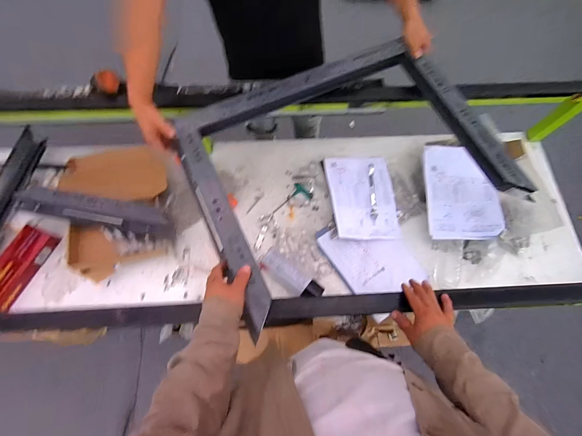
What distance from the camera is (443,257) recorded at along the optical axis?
85.2 centimetres

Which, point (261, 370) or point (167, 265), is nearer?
point (261, 370)

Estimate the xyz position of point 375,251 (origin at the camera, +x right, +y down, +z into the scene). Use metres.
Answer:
(0.258, 0.102, 0.867)

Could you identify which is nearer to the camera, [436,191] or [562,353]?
[436,191]

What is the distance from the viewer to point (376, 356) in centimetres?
45.7

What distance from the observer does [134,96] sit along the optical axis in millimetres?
643

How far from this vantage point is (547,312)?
135.0 cm

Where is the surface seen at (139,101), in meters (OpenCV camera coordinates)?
(-0.344, -0.265, 0.646)

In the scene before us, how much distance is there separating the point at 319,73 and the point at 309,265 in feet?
1.787

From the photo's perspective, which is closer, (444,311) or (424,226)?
(444,311)

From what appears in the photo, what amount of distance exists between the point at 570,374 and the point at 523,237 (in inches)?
40.95

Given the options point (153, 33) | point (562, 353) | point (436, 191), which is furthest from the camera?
point (562, 353)

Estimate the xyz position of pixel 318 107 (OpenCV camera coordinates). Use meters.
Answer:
(0.078, -0.319, 0.820)

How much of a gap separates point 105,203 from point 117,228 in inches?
2.94

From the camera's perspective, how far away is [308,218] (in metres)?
0.915

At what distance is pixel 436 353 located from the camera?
483mm

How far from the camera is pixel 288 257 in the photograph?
887 millimetres

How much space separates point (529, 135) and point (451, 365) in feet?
3.327

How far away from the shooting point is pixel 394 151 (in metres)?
0.974

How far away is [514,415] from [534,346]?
1380 millimetres

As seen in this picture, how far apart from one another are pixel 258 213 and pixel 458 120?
0.610m

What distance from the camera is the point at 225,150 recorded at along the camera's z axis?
98.3 cm

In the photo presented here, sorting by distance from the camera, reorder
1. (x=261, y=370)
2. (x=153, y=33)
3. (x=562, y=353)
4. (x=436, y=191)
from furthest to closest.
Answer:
1. (x=562, y=353)
2. (x=436, y=191)
3. (x=153, y=33)
4. (x=261, y=370)
